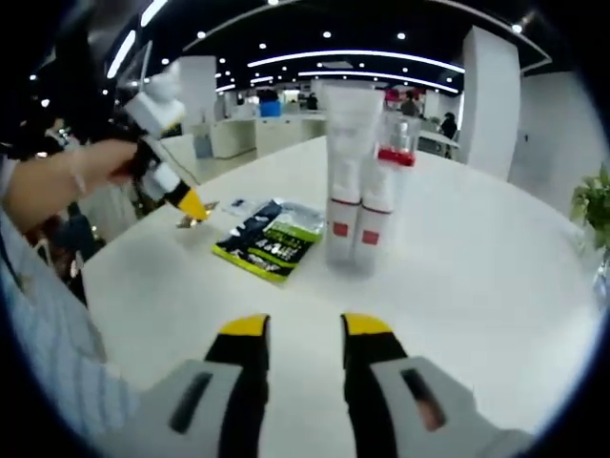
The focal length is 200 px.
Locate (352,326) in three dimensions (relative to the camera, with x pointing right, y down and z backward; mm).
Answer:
(23, 50, -91)

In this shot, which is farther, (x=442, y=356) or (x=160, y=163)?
(x=160, y=163)

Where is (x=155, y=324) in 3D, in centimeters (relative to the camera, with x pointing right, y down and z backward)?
(-16.0, 10.3, -14.9)

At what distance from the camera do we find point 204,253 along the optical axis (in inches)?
9.69

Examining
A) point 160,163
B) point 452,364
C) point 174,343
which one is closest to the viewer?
point 452,364

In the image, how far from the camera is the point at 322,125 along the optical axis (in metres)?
2.87

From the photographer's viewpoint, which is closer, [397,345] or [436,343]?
[397,345]

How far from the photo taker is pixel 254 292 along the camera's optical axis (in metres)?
0.20

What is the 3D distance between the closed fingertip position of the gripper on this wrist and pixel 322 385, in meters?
0.07

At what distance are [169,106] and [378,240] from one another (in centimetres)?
27.4

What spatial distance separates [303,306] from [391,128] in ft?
0.63

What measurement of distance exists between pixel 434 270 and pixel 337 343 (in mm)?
158

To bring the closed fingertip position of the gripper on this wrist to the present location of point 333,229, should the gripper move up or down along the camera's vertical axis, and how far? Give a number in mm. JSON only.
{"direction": "up", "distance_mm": 54}

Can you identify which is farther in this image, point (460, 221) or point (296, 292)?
point (460, 221)

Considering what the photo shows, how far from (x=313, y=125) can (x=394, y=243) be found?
281.2 cm

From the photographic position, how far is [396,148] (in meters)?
0.17

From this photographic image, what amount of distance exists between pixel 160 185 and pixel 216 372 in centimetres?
20.8

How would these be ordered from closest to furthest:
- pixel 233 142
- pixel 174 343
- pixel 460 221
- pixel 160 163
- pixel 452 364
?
pixel 452 364 < pixel 174 343 < pixel 160 163 < pixel 460 221 < pixel 233 142

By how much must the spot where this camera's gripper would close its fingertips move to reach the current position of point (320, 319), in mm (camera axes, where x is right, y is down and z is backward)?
(2, 30, -46)

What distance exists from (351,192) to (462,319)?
18.7cm

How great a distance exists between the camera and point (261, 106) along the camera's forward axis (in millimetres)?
2627

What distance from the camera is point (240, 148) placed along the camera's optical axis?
3.47 metres

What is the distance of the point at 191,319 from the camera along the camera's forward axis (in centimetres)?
16.4

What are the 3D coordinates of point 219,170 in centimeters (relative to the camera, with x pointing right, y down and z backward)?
(-133.7, -88.7, -279.6)

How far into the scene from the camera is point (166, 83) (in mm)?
138

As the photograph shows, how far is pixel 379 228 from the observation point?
0.18 meters

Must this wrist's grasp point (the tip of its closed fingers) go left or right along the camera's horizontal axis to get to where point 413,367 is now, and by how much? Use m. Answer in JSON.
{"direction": "right", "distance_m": 0.029}
